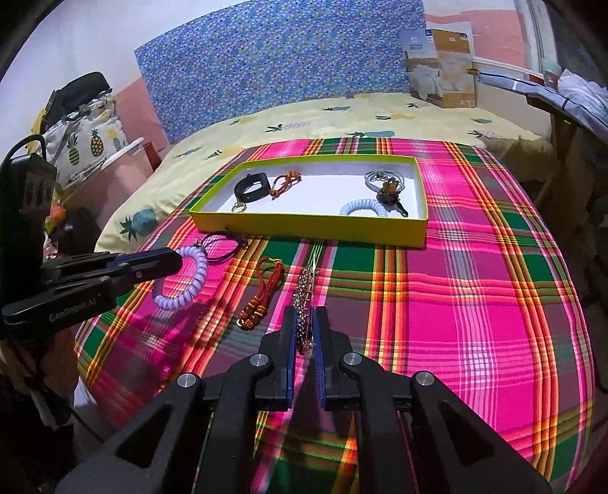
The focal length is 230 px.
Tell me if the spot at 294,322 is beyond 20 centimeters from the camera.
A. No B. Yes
A. No
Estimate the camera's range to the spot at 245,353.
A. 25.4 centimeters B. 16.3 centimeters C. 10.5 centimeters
B. 16.3 centimeters
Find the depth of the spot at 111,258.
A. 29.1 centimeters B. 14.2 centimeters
B. 14.2 centimeters
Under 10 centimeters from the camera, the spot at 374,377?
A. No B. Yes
B. Yes
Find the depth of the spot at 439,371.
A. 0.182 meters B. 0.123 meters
B. 0.123 meters
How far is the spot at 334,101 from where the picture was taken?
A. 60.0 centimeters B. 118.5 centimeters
B. 118.5 centimeters
